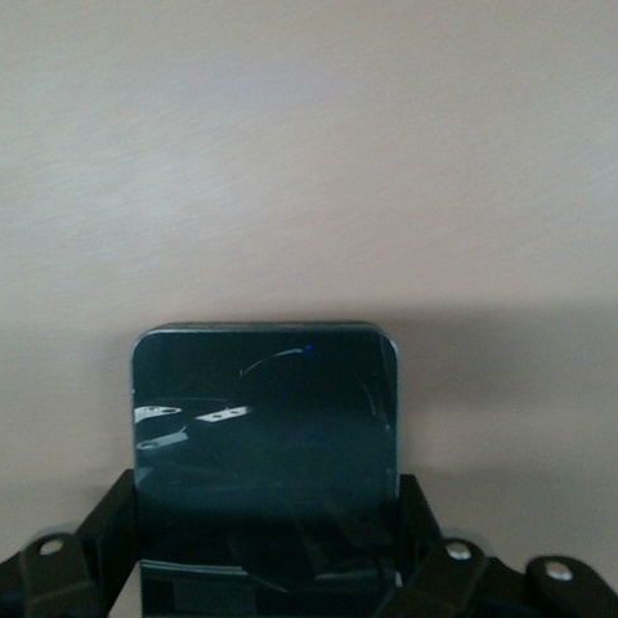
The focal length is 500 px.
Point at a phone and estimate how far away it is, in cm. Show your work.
Location: (265, 424)
Opposite edges: (136, 470), (397, 468)
Apparent size = √((397 − 136)² + (470 − 468)²) = 261 px
Actual size ≈ 7.2 cm
Distance from the camera = focal length × actual size / apparent size = 500 × 7.2 / 261 = 13.8 cm
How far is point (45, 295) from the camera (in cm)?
15.5
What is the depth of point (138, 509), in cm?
13.9
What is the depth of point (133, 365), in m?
0.137
